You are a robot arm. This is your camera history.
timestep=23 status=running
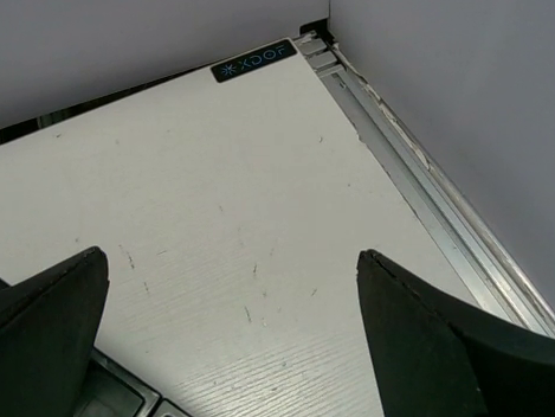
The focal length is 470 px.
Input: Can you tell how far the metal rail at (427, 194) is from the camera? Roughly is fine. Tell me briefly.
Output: Looks like 49 cm.
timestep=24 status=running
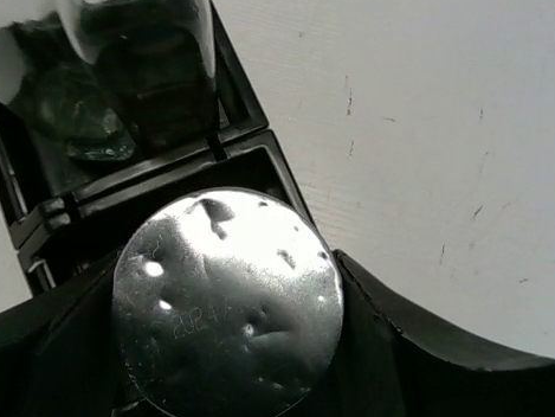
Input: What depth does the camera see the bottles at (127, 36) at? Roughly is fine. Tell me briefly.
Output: Depth: 17 cm.
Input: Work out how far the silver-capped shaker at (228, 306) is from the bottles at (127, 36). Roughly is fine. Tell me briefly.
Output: ~11 cm
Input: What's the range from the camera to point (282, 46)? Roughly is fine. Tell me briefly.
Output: Somewhere near 37 cm.
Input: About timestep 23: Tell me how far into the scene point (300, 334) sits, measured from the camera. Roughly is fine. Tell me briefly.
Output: 41 cm.
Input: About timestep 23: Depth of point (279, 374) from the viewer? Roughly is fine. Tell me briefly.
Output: The camera is 39 cm from point (279, 374).
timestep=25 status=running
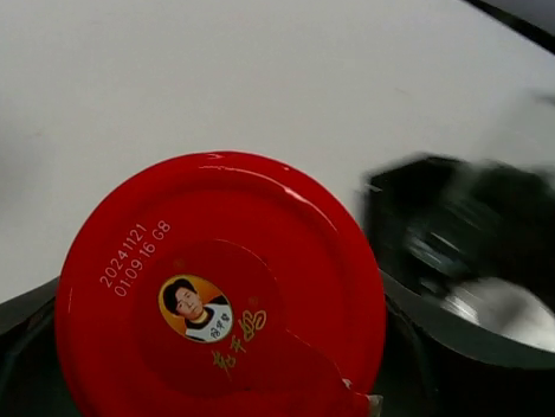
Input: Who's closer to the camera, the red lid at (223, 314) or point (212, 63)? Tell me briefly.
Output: The red lid at (223, 314), I think.
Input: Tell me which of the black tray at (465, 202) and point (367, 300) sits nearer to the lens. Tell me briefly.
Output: That's point (367, 300).
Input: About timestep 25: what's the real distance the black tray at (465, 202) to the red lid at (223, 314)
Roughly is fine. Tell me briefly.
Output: Around 36 cm.
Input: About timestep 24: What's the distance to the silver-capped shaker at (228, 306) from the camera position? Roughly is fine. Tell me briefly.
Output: Depth: 11 cm.
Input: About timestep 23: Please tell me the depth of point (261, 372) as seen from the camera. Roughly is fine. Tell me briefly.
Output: It's 39 cm away.
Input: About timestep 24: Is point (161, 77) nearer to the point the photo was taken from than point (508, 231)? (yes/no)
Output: yes
